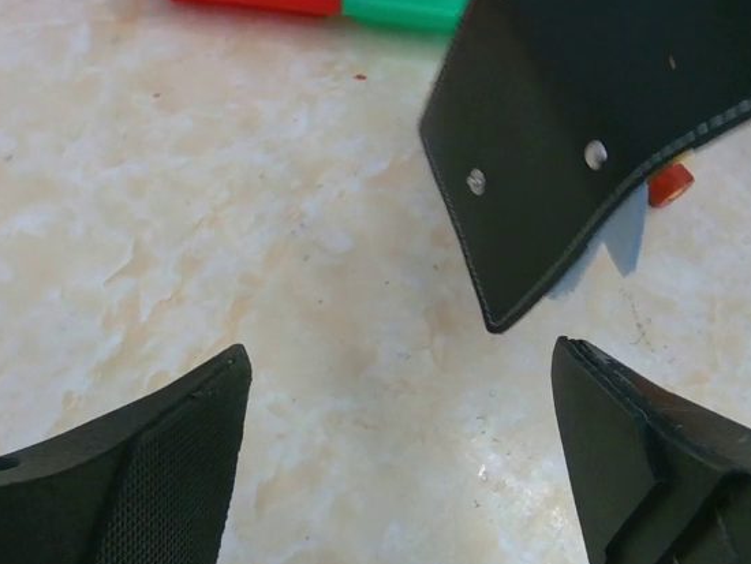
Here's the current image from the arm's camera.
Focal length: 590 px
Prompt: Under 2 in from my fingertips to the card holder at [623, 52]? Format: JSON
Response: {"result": false}

